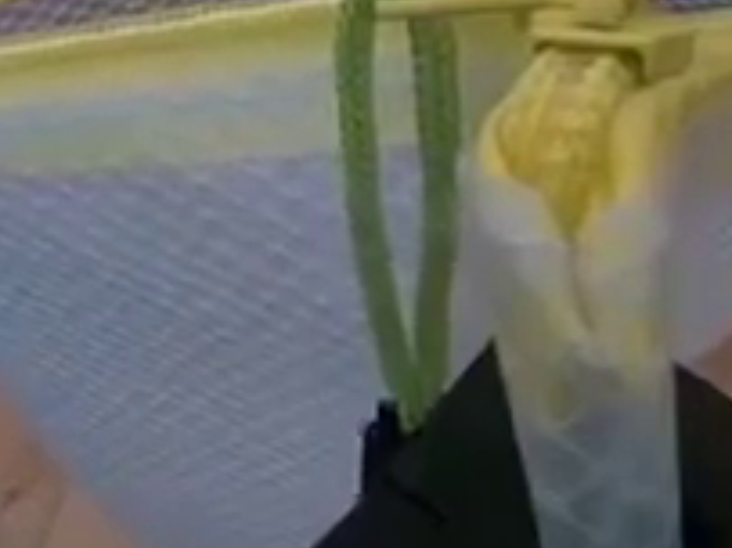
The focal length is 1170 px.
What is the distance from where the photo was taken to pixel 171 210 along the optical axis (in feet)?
0.448

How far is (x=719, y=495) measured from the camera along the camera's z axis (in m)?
0.070

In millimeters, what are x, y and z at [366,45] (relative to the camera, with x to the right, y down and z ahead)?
(0, -23, 117)

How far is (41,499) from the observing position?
35.5 centimetres

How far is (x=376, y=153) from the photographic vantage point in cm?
12.3

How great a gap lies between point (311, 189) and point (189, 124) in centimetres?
1.5

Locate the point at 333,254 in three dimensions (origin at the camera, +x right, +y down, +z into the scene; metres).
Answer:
(-0.003, -0.002, 0.133)

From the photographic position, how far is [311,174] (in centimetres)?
12.9

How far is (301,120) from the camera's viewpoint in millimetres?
126

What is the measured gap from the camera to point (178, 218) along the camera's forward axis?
136mm

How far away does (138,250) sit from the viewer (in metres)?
0.140

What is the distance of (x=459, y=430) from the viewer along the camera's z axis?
0.265 feet

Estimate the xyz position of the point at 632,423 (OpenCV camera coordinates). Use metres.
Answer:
(0.018, 0.010, 0.081)
